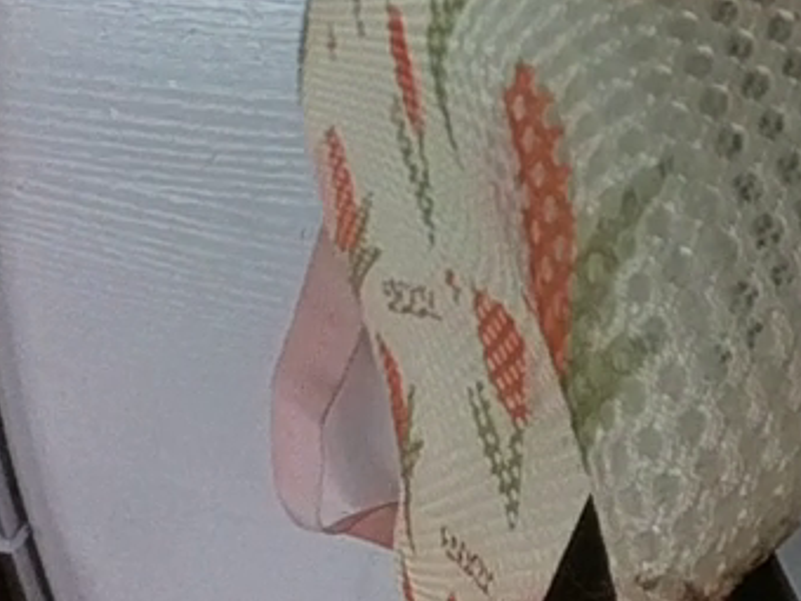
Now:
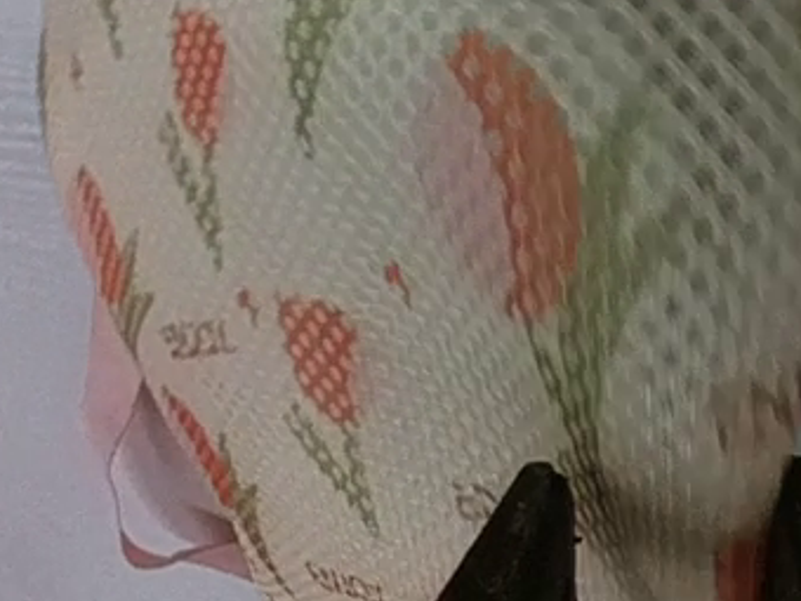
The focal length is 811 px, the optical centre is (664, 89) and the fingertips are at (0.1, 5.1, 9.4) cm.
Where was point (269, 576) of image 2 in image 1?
[405, 534]
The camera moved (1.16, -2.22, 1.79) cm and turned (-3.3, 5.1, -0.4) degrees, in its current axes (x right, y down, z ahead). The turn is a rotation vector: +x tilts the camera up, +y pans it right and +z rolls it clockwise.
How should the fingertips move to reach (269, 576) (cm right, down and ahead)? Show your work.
In image 1: (405, 534)
Lens distortion: too large to triangulate
Depth by eye ≈ 13.5 cm
Right of the camera ≈ -8.3 cm
Down from the camera ≈ 10.2 cm
Offset = (right, down, depth) − fingertips = (-8.3, 10.2, 13.5) − (0.1, 5.1, 9.4) = (-8.4, 5.1, 4.1) cm
Between the fingers? no
